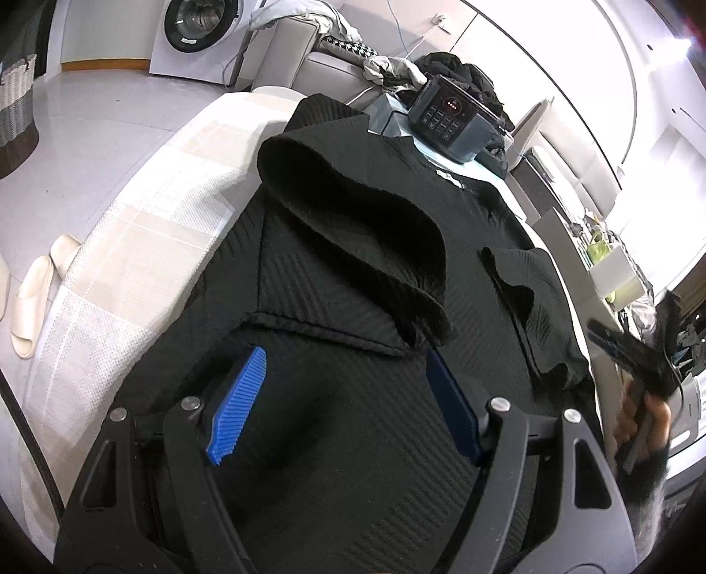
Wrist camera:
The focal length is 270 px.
1. Please determine whether the spot at pixel (x=238, y=150) is closer to the camera than the spot at pixel (x=303, y=421). Answer yes or no.
No.
2. Of the spot at pixel (x=198, y=208) and the spot at pixel (x=485, y=83), is the latter farther from the camera? Answer yes or no.
Yes.
3. Looking at this photo, is the spot at pixel (x=373, y=294) or the spot at pixel (x=443, y=60) farther from where the picture was taken?
The spot at pixel (x=443, y=60).
4. Where along the depth axis is the spot at pixel (x=259, y=392), counting from the camera?
5.2 inches.
5. how far away is the spot at pixel (x=303, y=421) from the spot at pixel (x=198, y=208)
6.9 inches.
